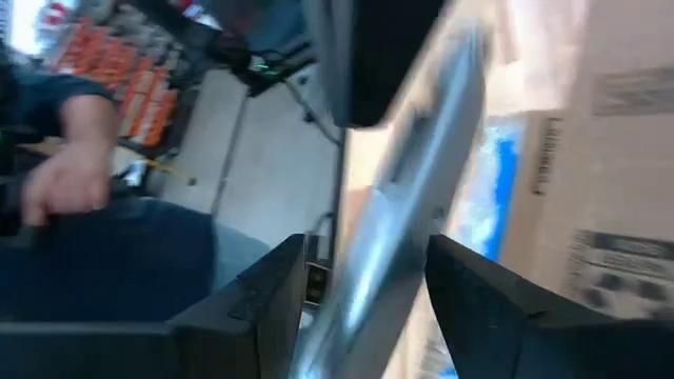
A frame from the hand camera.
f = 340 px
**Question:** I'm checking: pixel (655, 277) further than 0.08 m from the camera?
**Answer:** yes

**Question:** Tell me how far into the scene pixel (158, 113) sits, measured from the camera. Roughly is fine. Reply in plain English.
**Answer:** Along the camera's viewing axis, pixel (158, 113) is 3.4 m out.

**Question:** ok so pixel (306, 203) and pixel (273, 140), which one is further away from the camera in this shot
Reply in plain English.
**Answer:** As for pixel (306, 203) and pixel (273, 140), the farther away is pixel (273, 140).

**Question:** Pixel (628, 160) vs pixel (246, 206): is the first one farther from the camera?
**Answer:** no

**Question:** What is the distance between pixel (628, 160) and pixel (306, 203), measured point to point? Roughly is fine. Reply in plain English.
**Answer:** In the real scene, pixel (628, 160) and pixel (306, 203) are separated by 1.7 m, point to point.

